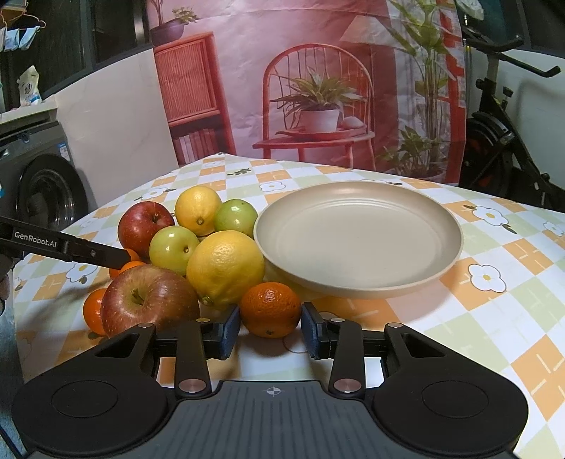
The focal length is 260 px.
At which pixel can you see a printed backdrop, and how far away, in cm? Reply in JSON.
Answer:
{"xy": [317, 88], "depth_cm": 78.5}

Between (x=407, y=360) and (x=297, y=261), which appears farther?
(x=297, y=261)

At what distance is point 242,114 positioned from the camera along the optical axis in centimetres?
81.0

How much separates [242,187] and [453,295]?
0.342 m

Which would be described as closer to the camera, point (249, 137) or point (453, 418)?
point (453, 418)

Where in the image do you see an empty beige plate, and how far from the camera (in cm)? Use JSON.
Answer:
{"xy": [357, 240], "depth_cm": 24.5}

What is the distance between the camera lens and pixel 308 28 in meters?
0.657

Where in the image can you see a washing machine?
(42, 190)

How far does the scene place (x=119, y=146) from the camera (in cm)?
106.9

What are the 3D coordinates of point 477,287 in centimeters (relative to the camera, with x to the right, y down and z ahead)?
(17.2, 3.4, 16.7)

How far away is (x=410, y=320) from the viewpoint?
160 millimetres

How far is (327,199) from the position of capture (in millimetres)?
308

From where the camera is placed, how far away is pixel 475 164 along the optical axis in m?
0.938

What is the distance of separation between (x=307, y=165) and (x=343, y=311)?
1.211 feet

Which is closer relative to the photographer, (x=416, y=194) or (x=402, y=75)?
(x=416, y=194)

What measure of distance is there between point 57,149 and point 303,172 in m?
1.225

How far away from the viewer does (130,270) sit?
0.499ft

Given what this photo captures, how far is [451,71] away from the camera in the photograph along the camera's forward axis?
0.730m

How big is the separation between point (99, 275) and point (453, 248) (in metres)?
0.362

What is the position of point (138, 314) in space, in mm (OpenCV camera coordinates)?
(-73, 37, 129)
